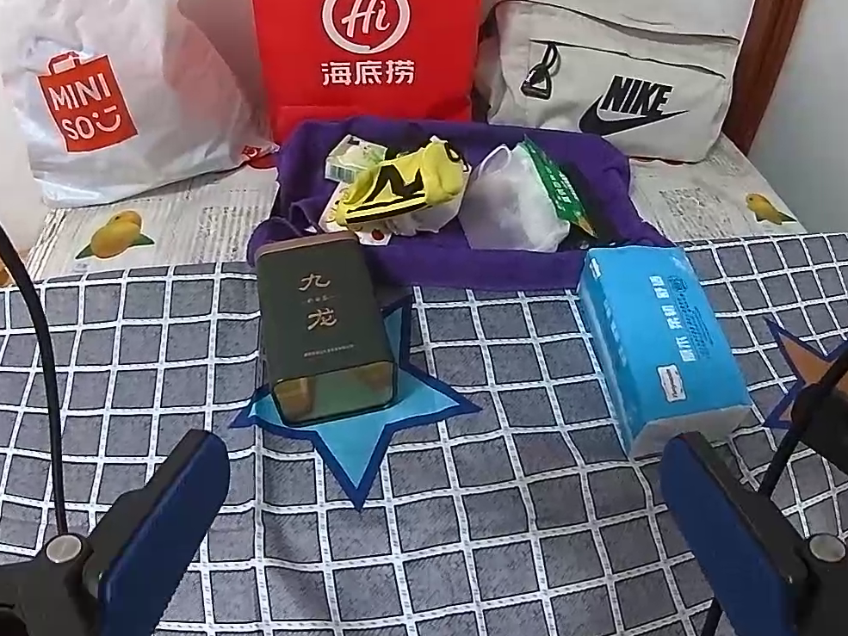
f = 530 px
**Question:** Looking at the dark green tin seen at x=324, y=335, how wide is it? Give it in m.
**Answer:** roughly 0.081 m

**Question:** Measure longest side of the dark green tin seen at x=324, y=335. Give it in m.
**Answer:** It's about 0.133 m long.

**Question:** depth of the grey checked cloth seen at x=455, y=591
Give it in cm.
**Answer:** Its depth is about 27.6 cm.

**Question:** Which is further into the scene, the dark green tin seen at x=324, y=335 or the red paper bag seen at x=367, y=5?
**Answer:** I think the red paper bag.

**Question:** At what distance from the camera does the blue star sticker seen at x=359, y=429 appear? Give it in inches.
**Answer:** I'd estimate 13.8 in.

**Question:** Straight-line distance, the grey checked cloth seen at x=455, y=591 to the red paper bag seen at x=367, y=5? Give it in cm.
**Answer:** Estimated: 49.4 cm.

